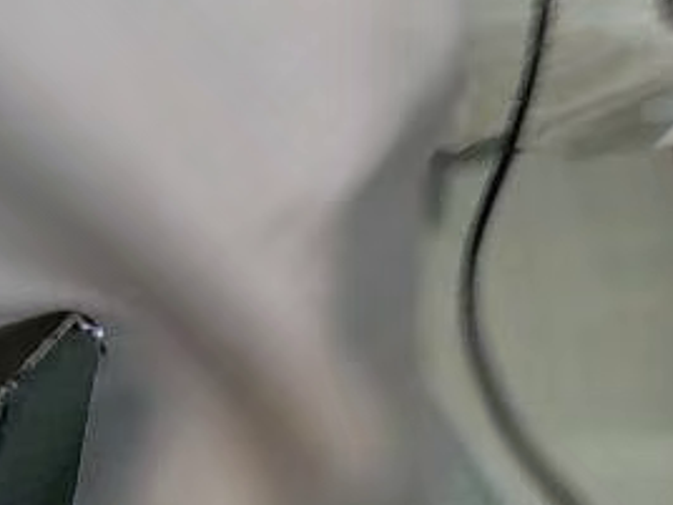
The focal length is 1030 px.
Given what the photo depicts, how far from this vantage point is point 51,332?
96mm

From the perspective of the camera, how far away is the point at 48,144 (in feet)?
0.317

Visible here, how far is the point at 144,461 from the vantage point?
0.110 m

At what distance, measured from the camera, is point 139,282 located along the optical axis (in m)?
0.107

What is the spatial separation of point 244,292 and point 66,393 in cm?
2.7

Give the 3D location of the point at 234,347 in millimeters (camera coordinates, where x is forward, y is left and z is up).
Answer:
(116, 11, -11)

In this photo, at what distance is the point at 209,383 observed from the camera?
0.374ft

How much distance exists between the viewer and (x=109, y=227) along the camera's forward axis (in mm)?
102

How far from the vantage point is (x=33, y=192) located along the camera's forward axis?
0.095 m

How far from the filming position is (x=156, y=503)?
0.111m

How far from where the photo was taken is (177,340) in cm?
11.1

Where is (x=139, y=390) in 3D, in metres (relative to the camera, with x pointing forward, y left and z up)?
(0.108, 0.021, -0.015)

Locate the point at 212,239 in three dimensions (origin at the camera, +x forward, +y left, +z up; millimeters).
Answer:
(121, 15, 1)
